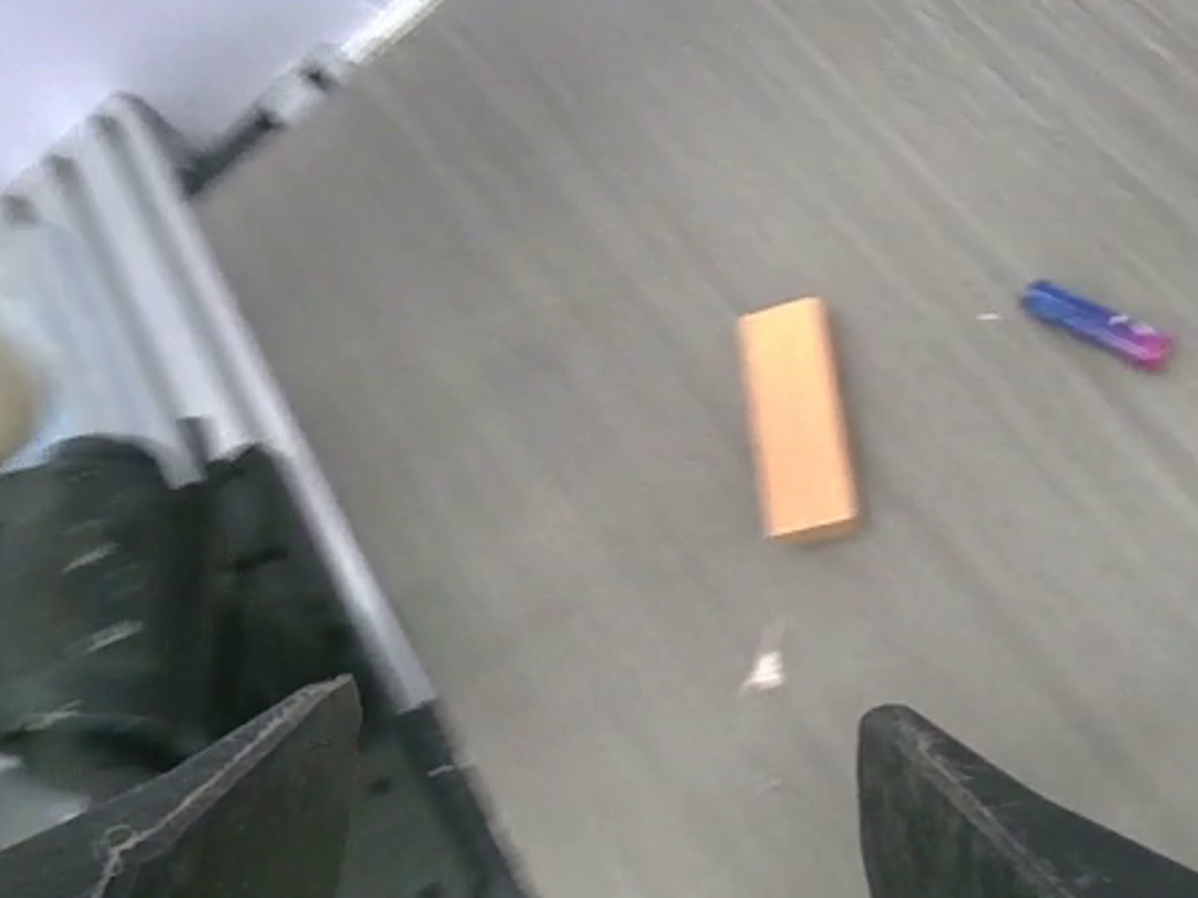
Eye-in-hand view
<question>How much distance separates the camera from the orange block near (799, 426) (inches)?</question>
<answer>14.0 inches</answer>
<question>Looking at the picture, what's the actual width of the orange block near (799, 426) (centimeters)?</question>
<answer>2.8 centimeters</answer>
